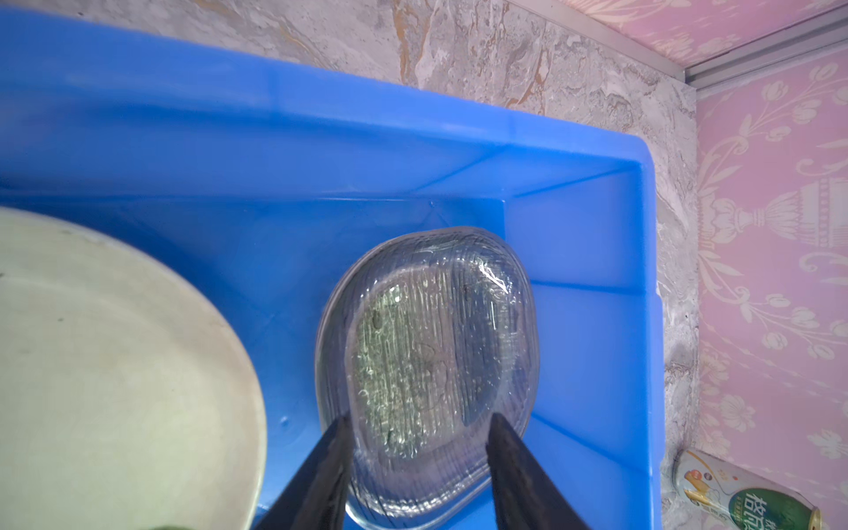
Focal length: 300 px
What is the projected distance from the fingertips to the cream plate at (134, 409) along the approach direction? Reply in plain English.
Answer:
To be level with the cream plate at (134, 409), the gripper must still advance 0.4 in.
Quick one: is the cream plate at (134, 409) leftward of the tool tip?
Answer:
yes
